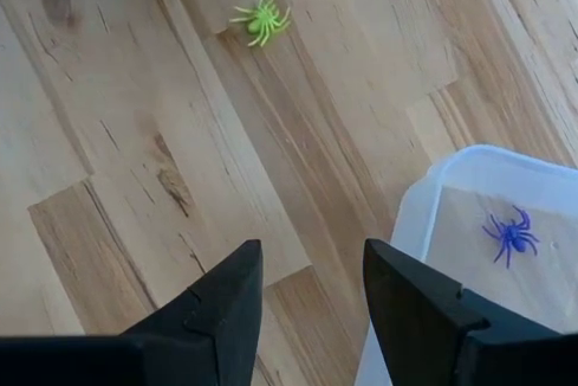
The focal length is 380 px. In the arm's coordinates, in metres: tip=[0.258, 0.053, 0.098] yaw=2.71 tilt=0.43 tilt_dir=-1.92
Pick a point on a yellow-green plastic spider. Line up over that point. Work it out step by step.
Yellow-green plastic spider: at (266, 24)
Spot straight below the gripper: (309, 234)
Offset right in the image ≈ -0.025 m
Offset up in the image ≈ 0.123 m
Image right, in the arm's axes = (cos(yaw), sin(yaw)) = (cos(2.71), sin(2.71)) = (-0.908, 0.418)
Image up, in the arm's axes = (-sin(yaw), cos(yaw)) = (-0.418, -0.908)
Move = offset right × image right + offset up × image up = -0.025 × (-0.908, 0.418) + 0.123 × (-0.418, -0.908) = (-0.029, -0.122) m
Goal = tip + move = (0.258, 0.053) + (-0.029, -0.122) = (0.229, -0.069) m
Length of the move = √((-0.029)² + (-0.122)²) = 0.125 m
Lined up before the move (within 0.02 m)? 0.125 ≥ 0.02, so no
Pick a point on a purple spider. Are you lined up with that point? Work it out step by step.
Purple spider: at (515, 237)
Spot straight below the gripper: (309, 234)
Offset right in the image ≈ 0.119 m
Offset up in the image ≈ -0.001 m
Image right, in the arm's axes = (cos(yaw), sin(yaw)) = (cos(2.71), sin(2.71)) = (-0.908, 0.418)
Image up, in the arm's axes = (-sin(yaw), cos(yaw)) = (-0.418, -0.908)
Move = offset right × image right + offset up × image up = 0.119 × (-0.908, 0.418) + (-0.001) × (-0.418, -0.908) = (-0.108, 0.051) m
Goal = tip + move = (0.258, 0.053) + (-0.108, 0.051) = (0.150, 0.104) m
Length of the move = √((-0.108)² + 0.051²) = 0.119 m
Lined up (within 0.02 m)? 0.119 ≥ 0.02, so no
